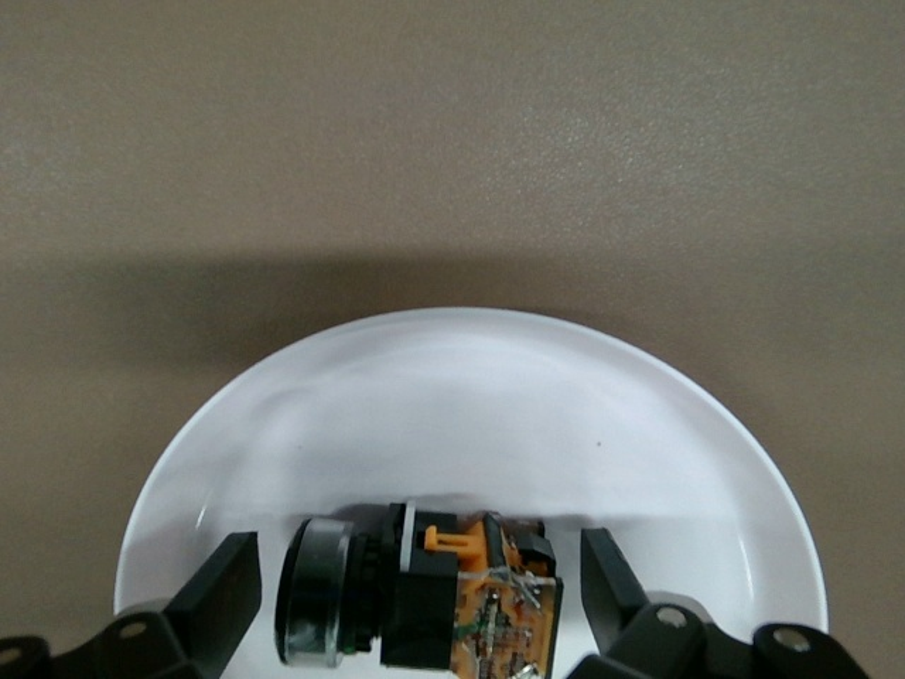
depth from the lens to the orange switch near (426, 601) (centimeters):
12.8
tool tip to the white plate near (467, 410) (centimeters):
4.7
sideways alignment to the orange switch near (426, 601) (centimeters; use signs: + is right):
+0.4
